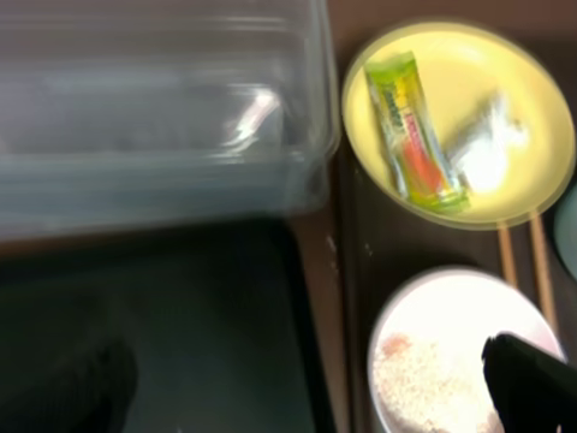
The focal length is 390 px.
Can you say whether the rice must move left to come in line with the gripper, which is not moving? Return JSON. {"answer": true}
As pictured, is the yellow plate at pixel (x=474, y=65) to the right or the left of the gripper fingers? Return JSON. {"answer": "right"}
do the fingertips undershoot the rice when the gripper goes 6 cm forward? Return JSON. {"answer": true}
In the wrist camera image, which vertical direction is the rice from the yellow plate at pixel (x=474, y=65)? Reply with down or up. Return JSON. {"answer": "down"}
